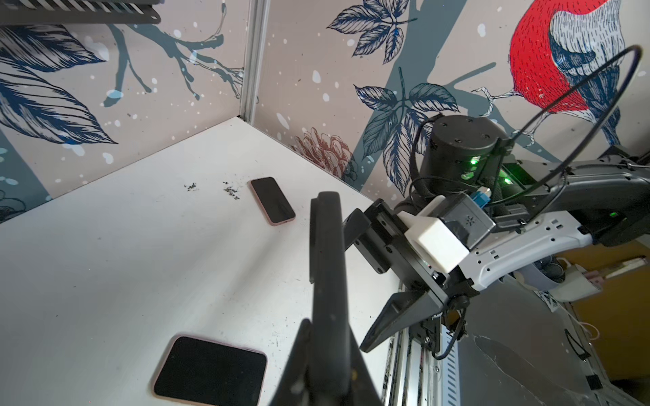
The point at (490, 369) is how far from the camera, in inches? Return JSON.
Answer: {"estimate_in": 20.4}
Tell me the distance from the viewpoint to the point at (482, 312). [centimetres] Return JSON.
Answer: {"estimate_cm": 61.7}
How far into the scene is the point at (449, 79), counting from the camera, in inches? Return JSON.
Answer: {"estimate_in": 22.2}
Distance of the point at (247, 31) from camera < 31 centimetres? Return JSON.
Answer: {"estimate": false}
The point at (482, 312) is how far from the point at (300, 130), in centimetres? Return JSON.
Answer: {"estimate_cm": 75.7}
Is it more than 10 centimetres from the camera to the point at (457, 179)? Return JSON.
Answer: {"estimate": true}
